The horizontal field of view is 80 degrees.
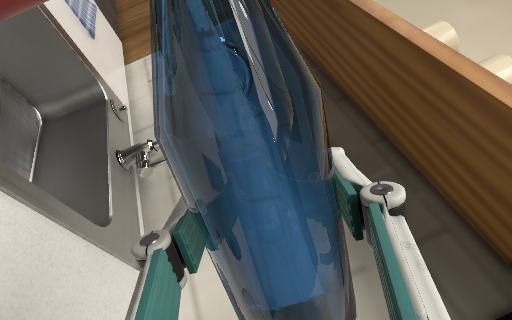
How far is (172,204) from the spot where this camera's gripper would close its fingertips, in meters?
0.560

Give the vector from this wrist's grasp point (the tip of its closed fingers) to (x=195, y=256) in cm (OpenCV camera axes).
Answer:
(-3.5, 2.6, -2.7)

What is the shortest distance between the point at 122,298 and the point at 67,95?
565 mm

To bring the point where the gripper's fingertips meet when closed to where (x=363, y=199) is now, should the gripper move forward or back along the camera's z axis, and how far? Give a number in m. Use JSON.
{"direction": "back", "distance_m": 0.052}

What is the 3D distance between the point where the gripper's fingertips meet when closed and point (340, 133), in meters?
0.558

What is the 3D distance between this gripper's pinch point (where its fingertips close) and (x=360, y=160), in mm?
510

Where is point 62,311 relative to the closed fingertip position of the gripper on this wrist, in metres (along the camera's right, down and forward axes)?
(-0.231, 0.156, 0.182)

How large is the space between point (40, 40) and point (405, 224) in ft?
2.760

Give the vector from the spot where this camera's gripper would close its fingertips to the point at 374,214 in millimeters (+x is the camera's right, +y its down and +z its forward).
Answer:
(36, 0, -63)

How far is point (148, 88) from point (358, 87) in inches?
26.47

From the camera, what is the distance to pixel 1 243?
316mm

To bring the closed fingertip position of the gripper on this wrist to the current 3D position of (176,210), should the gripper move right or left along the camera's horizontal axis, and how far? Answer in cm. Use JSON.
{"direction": "left", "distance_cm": 4.6}

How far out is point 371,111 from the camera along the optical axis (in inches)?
26.23

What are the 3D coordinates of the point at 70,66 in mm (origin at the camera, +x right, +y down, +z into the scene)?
(-454, -229, 746)

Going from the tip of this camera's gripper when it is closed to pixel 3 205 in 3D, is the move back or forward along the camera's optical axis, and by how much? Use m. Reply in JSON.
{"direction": "forward", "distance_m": 0.168}

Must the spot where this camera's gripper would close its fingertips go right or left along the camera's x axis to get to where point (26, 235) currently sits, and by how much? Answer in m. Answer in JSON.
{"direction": "left", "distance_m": 0.271}

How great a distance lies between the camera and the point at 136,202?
681mm

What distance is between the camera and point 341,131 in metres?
0.694

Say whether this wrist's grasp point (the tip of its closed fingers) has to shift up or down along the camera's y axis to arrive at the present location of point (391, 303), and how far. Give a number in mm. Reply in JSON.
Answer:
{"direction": "down", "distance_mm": 18}

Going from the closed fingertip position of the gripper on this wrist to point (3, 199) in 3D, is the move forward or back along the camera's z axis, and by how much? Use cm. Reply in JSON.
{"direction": "forward", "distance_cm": 17.1}
